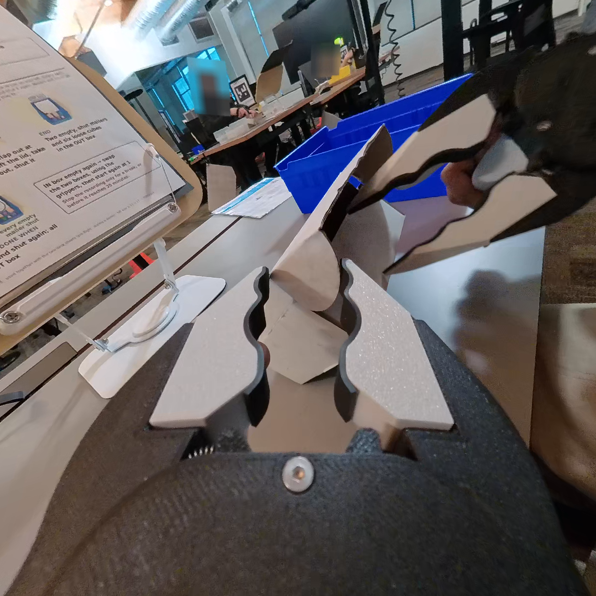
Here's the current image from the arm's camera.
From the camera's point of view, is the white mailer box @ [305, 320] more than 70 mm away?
yes
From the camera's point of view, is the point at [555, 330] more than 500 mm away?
no
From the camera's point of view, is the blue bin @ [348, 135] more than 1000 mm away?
no
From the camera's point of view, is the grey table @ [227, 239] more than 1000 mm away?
no
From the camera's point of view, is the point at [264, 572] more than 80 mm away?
no
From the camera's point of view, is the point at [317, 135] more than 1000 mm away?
no
